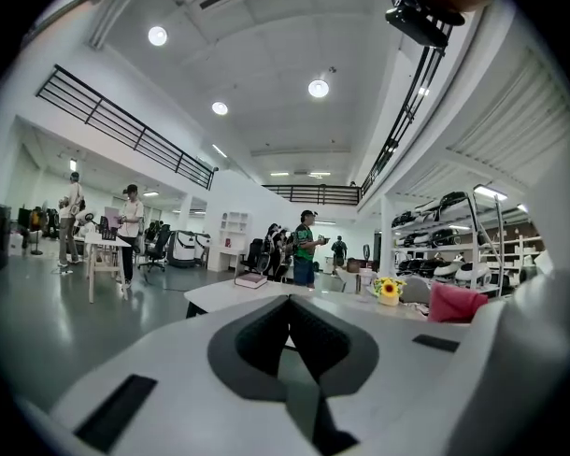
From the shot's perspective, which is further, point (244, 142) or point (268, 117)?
point (244, 142)

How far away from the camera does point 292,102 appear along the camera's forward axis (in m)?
3.83

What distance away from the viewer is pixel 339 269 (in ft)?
7.71

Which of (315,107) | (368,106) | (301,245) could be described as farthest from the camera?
(315,107)

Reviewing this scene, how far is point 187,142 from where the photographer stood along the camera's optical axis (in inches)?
156.82

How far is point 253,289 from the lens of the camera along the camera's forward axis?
83.3 cm

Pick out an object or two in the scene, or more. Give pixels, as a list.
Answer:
- cloth [454,304]

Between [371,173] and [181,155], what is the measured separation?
20.801 ft

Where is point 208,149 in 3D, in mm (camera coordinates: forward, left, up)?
(5185, 3278, 3402)

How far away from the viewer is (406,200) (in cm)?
286.6

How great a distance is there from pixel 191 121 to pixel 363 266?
684.5 cm

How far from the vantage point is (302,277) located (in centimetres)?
211.0

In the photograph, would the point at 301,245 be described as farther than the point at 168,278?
No

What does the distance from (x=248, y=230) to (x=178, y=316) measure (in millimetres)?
2990

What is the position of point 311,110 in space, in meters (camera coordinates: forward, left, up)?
(4.092, -0.935, 4.152)

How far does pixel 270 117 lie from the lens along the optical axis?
4535 mm

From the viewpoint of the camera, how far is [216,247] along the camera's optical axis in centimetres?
403.3

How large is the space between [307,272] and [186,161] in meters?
5.03
